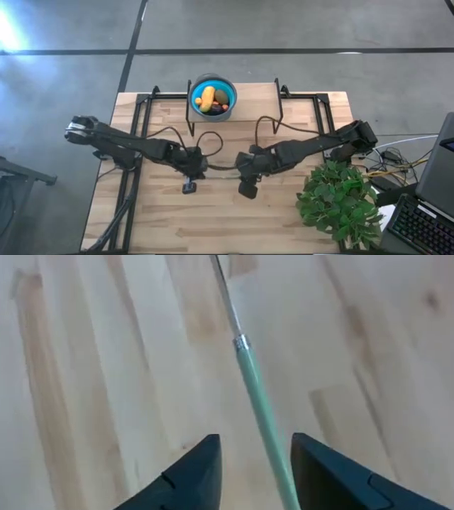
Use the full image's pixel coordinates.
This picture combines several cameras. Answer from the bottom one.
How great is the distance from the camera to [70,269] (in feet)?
1.136

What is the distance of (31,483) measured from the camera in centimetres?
30.2

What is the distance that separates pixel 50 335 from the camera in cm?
33.3

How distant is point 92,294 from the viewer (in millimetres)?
335

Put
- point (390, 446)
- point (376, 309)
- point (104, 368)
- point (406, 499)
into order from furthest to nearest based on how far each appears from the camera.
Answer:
point (104, 368)
point (376, 309)
point (390, 446)
point (406, 499)

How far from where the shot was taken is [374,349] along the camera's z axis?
277 mm

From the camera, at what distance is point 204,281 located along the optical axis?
31.7 cm

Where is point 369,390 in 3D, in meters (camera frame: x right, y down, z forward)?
(0.120, 0.007, 0.271)

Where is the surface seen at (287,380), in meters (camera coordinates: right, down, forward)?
(0.053, -0.001, 0.284)

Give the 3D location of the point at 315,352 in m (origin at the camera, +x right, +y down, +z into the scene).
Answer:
(0.078, -0.026, 0.285)

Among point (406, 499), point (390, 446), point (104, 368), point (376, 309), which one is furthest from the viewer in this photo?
point (104, 368)

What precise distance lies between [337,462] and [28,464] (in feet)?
1.048

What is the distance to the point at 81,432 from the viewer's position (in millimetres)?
305

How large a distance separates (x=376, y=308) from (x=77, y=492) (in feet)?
1.035

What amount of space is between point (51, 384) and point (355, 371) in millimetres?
287

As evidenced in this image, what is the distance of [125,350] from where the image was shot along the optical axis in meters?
0.315

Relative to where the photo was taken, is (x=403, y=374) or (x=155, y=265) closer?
(x=403, y=374)

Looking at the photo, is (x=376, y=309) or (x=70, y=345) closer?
(x=376, y=309)

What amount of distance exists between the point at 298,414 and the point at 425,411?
0.336ft

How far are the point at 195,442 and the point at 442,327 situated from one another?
0.234 metres

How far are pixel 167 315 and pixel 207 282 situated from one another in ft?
0.164

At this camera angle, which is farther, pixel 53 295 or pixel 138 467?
pixel 53 295

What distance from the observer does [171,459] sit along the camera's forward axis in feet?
0.936
